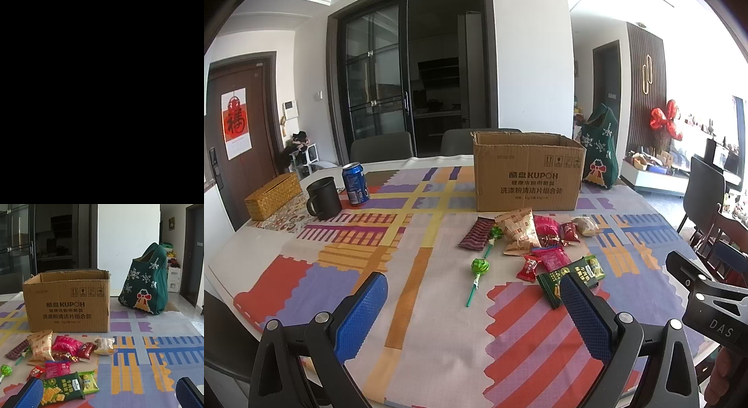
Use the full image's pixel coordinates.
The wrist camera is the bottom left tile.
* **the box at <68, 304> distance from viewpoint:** 16.0 in
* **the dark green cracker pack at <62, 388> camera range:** 9.2 in
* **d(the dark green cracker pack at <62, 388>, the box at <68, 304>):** 8.7 in
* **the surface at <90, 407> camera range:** 8.6 in
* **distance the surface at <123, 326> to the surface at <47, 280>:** 11.6 in
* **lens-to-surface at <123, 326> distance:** 18.9 in
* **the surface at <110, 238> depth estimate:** 57.9 in
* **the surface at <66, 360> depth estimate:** 12.6 in
